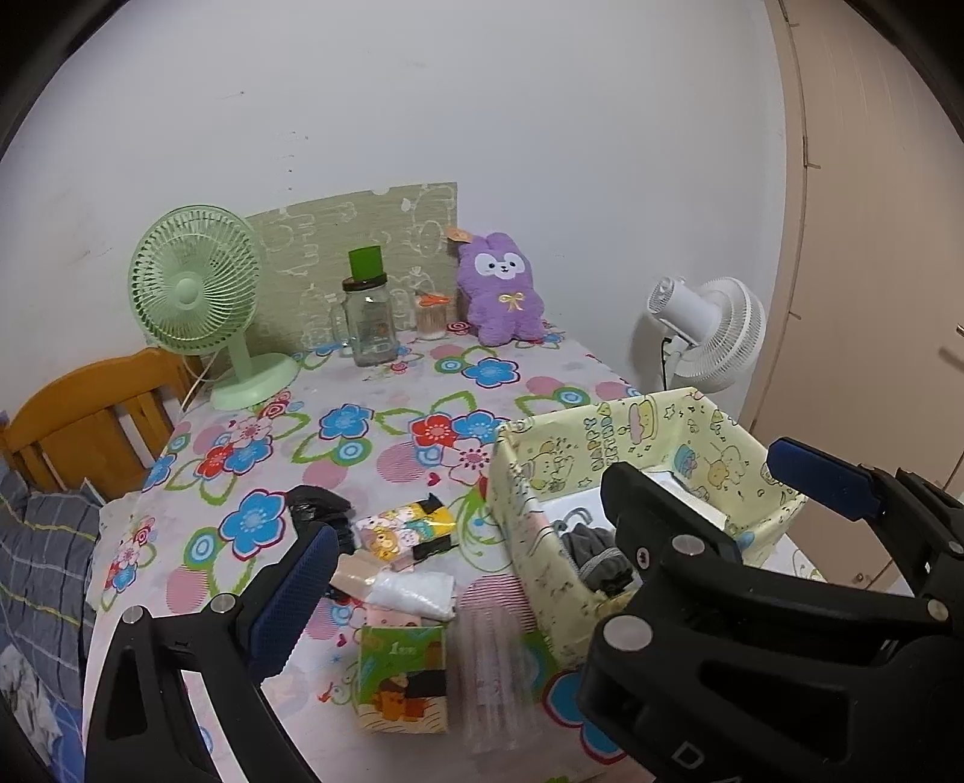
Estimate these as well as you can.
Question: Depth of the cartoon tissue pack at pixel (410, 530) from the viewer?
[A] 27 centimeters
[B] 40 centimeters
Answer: A

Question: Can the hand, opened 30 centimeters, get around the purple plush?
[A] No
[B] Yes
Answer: B

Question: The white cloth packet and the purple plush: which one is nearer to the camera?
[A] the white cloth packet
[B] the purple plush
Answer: A

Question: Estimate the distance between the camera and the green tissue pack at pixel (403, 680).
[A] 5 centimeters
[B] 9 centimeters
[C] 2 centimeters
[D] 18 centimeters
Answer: D

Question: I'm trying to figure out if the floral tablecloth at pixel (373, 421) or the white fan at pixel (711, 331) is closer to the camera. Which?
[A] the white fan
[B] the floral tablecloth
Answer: B

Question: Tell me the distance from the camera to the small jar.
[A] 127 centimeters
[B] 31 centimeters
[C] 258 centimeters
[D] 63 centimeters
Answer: D

